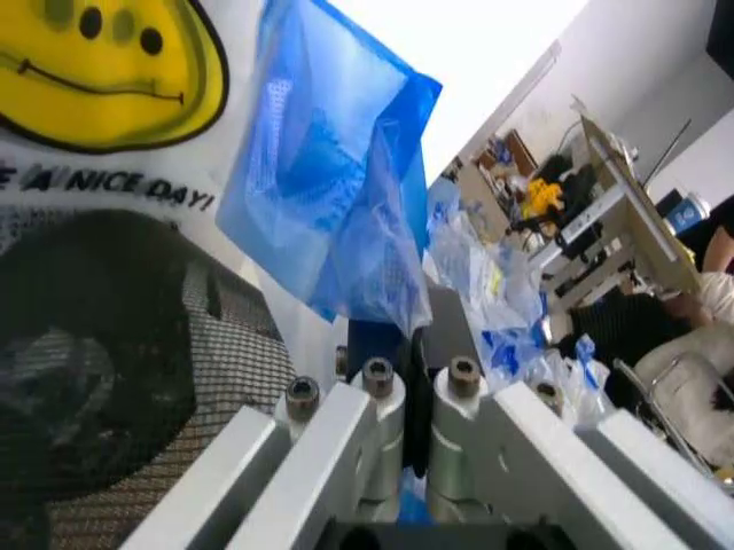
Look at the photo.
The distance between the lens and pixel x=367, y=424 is 80 mm.
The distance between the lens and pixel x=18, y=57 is 203 mm.
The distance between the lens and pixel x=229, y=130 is 324 mm.
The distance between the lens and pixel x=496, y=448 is 77 mm.
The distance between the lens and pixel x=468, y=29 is 432 mm.
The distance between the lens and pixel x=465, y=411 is 87 mm.
